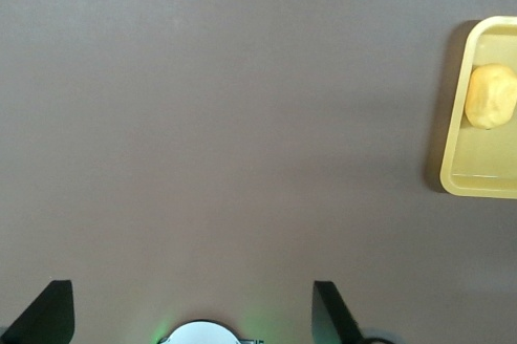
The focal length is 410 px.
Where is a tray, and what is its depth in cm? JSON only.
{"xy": [503, 160], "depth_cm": 62.3}
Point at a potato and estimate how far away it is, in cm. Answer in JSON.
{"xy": [492, 97], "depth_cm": 56.2}
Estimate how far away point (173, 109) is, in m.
0.642
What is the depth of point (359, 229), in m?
0.668
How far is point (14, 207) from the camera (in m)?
0.714
